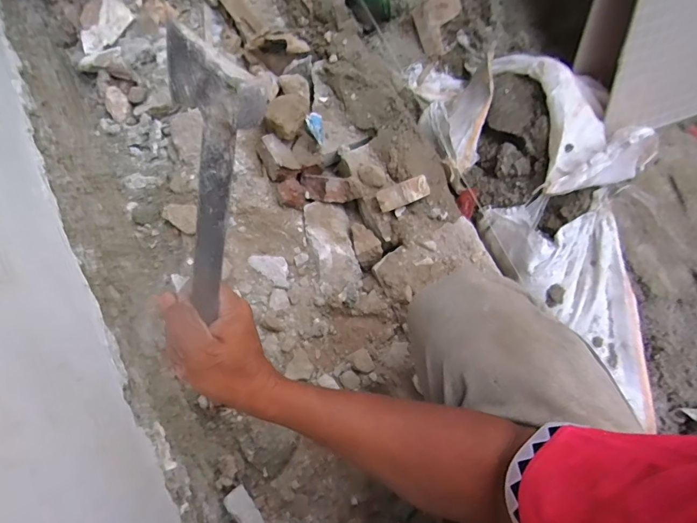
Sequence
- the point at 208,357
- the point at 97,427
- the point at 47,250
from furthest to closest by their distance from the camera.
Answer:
the point at 47,250 → the point at 97,427 → the point at 208,357

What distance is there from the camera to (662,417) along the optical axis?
741 mm

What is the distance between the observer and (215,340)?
336mm

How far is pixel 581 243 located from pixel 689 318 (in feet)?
0.745

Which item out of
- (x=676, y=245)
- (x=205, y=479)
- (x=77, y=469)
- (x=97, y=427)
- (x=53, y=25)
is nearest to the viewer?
(x=77, y=469)

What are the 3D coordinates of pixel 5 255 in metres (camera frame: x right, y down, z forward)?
(-0.351, -0.006, 0.428)

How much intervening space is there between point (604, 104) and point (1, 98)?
98.7 centimetres

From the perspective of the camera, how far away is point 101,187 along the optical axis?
755 millimetres

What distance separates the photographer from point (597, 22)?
74.7 cm

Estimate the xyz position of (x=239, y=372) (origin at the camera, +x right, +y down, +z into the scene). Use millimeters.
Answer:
(-88, 89, 339)

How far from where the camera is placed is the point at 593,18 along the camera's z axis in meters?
0.750

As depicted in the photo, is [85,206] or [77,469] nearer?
[77,469]

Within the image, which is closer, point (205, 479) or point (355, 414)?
point (355, 414)

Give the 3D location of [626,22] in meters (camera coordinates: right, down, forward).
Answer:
(0.471, -0.405, 0.711)

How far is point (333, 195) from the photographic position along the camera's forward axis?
0.785m

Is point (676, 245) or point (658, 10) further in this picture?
point (676, 245)

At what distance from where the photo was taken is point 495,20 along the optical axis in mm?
878

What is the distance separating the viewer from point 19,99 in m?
0.616

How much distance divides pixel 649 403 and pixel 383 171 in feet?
2.043

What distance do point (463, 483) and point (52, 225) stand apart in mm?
566

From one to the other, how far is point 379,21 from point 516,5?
304 millimetres

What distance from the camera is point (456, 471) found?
0.347 metres

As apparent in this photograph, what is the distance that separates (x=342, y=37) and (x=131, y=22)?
0.413 meters
